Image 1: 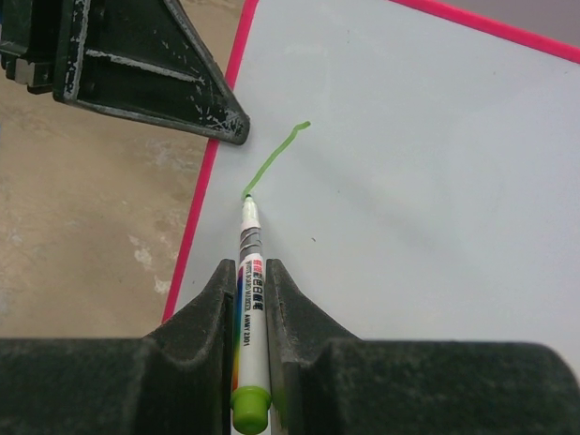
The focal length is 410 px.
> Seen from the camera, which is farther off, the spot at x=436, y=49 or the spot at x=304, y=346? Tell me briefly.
I think the spot at x=436, y=49.
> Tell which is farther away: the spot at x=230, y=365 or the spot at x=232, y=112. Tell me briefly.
The spot at x=232, y=112 is deeper.
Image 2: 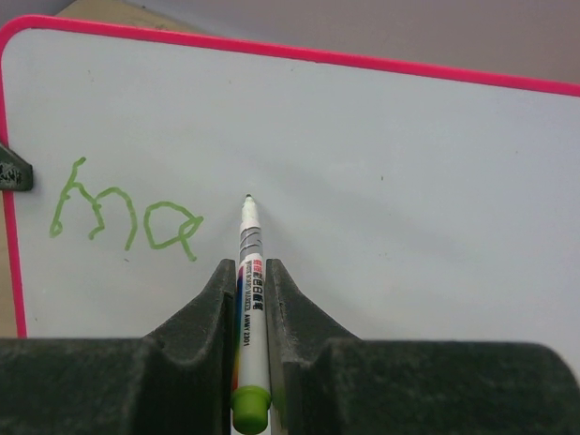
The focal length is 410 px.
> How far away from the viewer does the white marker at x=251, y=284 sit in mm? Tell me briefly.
135 millimeters from the camera.
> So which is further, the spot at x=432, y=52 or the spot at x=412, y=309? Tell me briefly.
It would be the spot at x=432, y=52.
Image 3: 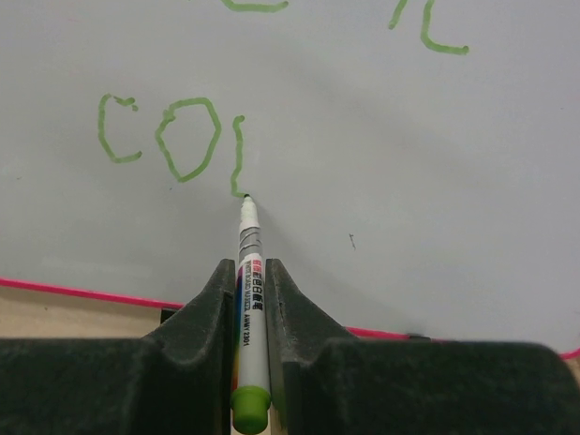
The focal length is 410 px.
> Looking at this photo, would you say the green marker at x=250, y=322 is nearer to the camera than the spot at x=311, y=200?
Yes.
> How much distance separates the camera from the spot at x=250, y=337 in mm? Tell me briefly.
Depth: 102 millimeters.
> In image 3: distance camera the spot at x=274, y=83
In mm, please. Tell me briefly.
Its depth is about 190 millimeters.
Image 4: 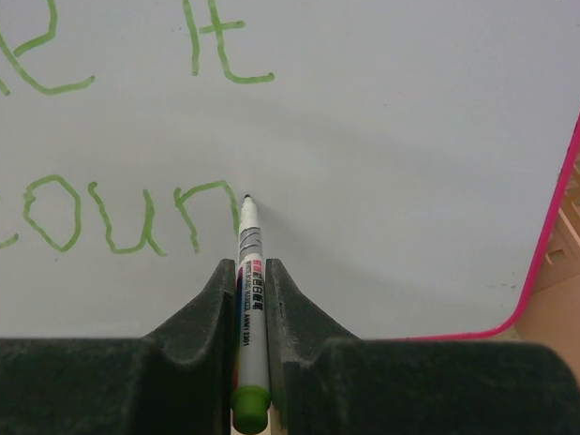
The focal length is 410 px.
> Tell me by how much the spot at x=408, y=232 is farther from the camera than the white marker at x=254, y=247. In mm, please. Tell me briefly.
84 millimeters behind.
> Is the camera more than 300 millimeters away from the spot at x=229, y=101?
No.
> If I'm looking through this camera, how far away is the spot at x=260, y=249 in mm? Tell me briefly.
Estimated at 154 millimeters.
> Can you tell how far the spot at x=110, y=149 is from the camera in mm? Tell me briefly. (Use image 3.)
199 millimeters.
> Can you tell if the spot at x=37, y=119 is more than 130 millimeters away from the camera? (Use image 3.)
Yes.
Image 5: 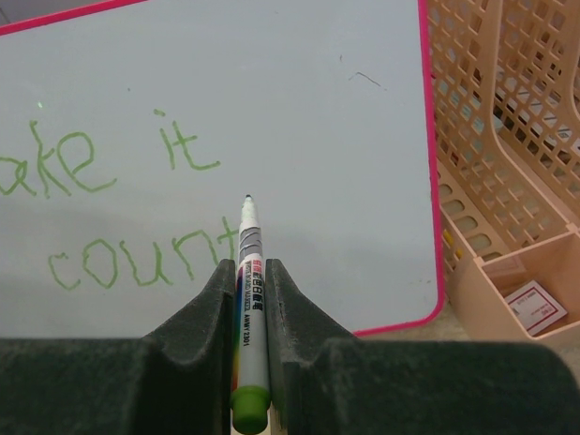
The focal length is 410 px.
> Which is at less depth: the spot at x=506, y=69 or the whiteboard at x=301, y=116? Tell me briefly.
Closer: the whiteboard at x=301, y=116
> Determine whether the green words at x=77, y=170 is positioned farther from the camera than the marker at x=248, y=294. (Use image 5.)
Yes.
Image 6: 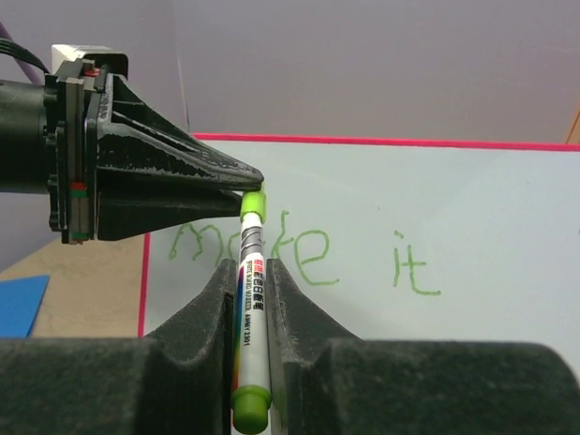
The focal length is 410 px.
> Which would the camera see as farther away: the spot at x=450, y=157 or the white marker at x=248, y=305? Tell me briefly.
The more distant is the spot at x=450, y=157.
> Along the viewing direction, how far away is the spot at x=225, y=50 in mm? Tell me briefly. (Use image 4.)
Around 182 millimeters.
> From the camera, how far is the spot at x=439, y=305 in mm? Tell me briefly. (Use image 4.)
About 265 millimeters from the camera.
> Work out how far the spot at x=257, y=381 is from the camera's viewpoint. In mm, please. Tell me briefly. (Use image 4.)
Close to 85 millimeters.
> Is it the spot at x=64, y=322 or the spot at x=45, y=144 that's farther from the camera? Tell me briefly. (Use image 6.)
The spot at x=64, y=322 is deeper.
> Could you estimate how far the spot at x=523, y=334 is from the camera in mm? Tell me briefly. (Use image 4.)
Looks like 310 millimeters.
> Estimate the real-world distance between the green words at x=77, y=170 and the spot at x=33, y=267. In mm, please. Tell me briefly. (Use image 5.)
roughly 98 millimeters
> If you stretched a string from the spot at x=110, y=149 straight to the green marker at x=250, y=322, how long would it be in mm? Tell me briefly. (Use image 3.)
137 millimeters or so.
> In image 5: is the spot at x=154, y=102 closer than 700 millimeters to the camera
Yes.
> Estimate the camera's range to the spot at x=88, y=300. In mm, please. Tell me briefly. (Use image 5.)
Close to 338 millimeters.
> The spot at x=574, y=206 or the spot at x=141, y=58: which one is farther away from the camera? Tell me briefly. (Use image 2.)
the spot at x=574, y=206
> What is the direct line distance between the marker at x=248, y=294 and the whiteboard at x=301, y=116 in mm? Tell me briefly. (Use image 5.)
Somewhere around 208 millimeters.
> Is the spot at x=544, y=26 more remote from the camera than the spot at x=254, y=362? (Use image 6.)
Yes.
